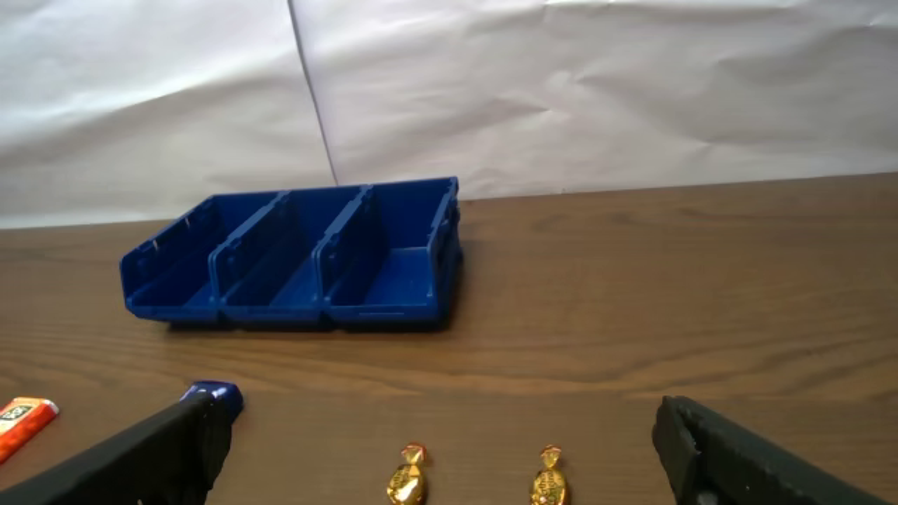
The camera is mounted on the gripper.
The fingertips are 0.175 m off the work surface.
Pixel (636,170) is 0.027 m above the work surface.
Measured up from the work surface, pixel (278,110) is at 0.145 m.
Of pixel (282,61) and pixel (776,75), pixel (776,75) is lower.
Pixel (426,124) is 0.107 m above the work surface.
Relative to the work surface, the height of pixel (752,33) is 0.168 m.
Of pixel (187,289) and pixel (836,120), pixel (836,120) is higher.
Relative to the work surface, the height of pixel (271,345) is 0.000 m.
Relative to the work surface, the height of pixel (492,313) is 0.000 m.
